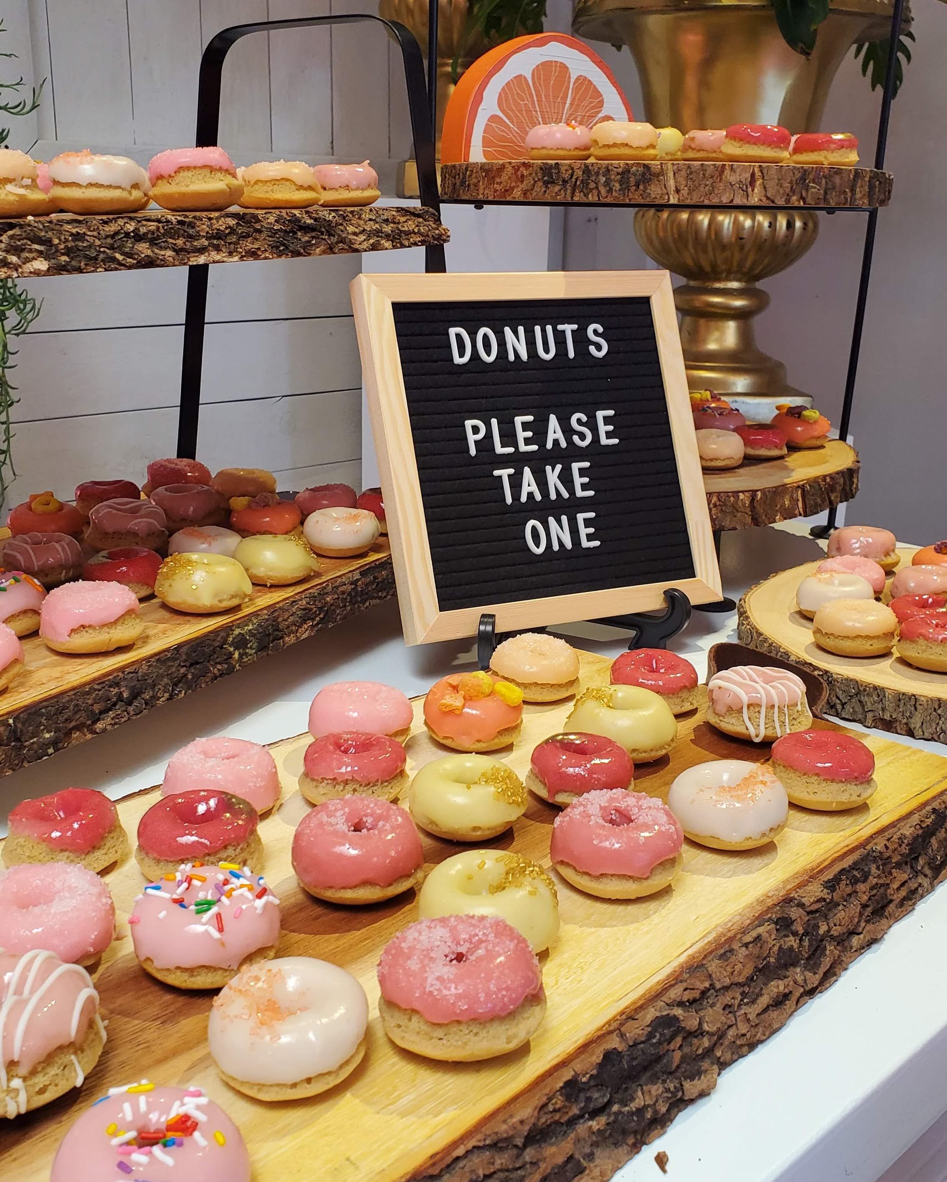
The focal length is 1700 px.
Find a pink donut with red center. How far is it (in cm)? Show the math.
Pixel: (357, 850)
Edges: (292, 850), (422, 850)
Apparent span = 422 - 292 = 130 px
Real span ≈ 6.3 cm
Depth = focal length · real span / apparent span = 1700 · 6.3 / 130 = 82.4 cm
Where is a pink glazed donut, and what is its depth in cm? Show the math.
Pixel: (617, 844)
Edges: (551, 841), (681, 846)
Apparent span = √((681 - 551)² + (846 - 841)²) = 130 px
Real span ≈ 6.4 cm
Depth = focal length · real span / apparent span = 1700 · 6.4 / 130 = 83.7 cm
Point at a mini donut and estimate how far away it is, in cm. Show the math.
Pixel: (460, 988)
Edges: (378, 983), (544, 993)
Apparent span = √((544 - 378)² + (993 - 983)²) = 166 px
Real span ≈ 7.1 cm
Depth = focal length · real span / apparent span = 1700 · 7.1 / 166 = 72.7 cm
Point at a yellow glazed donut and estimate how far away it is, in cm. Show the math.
Pixel: (494, 892)
Edges: (428, 876), (558, 908)
Apparent span = √((558 - 428)² + (908 - 876)²) = 134 px
Real span ≈ 6.3 cm
Depth = focal length · real span / apparent span = 1700 · 6.3 / 134 = 79.9 cm
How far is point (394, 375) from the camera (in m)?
1.080
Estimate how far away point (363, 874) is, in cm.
82.1
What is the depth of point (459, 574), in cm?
110.0
